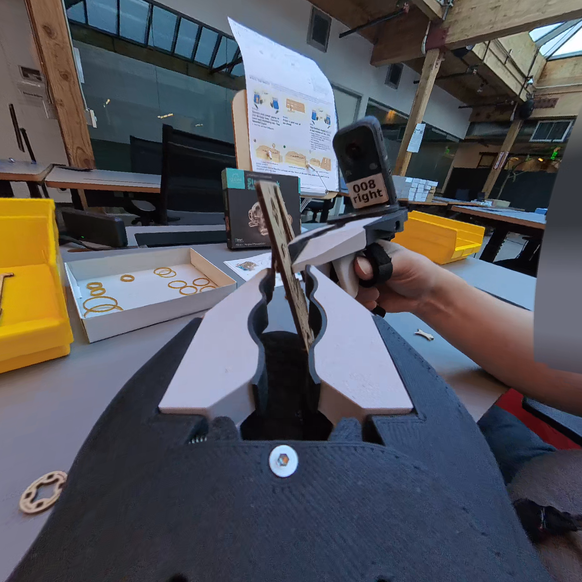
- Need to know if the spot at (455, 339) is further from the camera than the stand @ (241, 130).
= No
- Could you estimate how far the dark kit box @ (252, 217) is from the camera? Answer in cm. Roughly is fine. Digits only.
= 58
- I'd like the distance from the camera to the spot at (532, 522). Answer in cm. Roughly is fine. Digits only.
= 19
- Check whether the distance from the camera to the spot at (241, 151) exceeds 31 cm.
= Yes
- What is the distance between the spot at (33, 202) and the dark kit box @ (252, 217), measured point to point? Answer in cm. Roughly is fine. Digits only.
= 37
